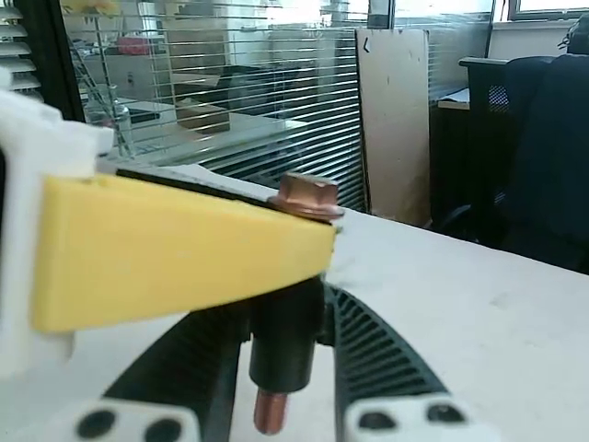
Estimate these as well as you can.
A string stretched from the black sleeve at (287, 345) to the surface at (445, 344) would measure 24 cm.
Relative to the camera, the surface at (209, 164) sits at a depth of 114 cm.
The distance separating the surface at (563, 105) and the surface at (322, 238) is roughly 56 cm.
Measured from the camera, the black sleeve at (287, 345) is 12 cm away.
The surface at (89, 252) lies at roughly 6 cm from the camera.
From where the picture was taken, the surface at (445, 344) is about 33 cm away.
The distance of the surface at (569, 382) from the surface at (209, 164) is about 100 cm.
